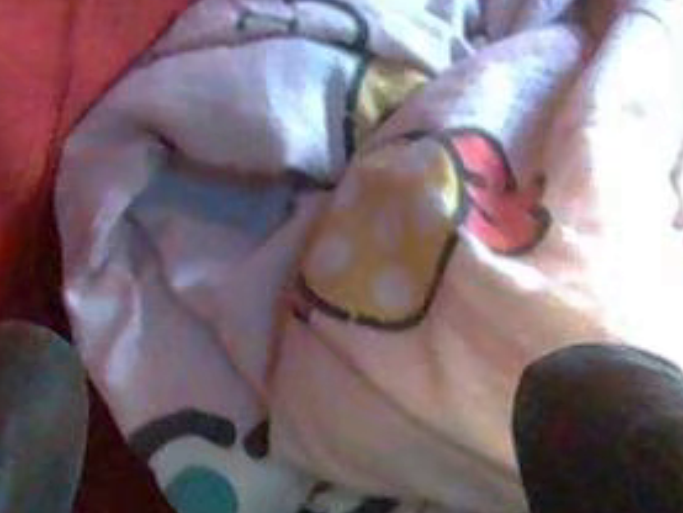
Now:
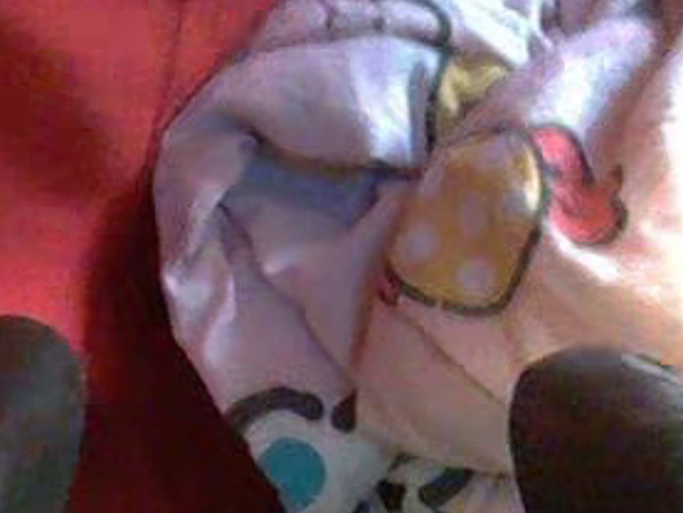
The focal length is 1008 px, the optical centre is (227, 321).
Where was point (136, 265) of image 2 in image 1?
[36, 278]
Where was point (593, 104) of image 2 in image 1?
[515, 110]
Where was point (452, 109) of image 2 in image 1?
[371, 117]
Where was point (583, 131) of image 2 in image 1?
[504, 137]
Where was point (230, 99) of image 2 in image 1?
[137, 103]
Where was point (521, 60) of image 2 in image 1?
[443, 66]
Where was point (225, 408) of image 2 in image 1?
[130, 433]
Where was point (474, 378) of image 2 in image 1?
[393, 398]
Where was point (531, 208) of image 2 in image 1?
[449, 214]
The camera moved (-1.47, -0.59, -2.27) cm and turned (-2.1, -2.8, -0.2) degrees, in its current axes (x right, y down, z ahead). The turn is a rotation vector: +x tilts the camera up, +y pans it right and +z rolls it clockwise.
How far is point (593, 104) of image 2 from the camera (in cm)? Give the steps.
Same point in image 1: (515, 110)
Lens distortion: small
With the camera's turn undone = (515, 110) rotated by (2.1, 2.8, 0.2) degrees = (573, 69)
Parallax in y = 69 - 104 = -35 px
Pixels from centre = 69 - 321 = -252 px
Depth = (focal length * move down - pixels from centre * move ahead) / parallax = (1008 * (-0.59) - (-252) * (-2.27)) / (-35) = (-594.72 - 572.04) / (-35) = -1166.76 / (-35) = 33.3 cm
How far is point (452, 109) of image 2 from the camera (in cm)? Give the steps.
Same point in image 1: (371, 117)
Lens distortion: small
With the camera's turn undone = (371, 117) rotated by (2.1, 2.8, 0.2) degrees = (424, 77)
Parallax in y = 77 - 109 = -32 px
Pixels from centre = 77 - 321 = -244 px
Depth = (focal length * move down - pixels from centre * move ahead) / parallax = (1008 * (-0.59) - (-244) * (-2.27)) / (-32) = (-594.72 - 553.88) / (-32) = -1148.6 / (-32) = 35.9 cm
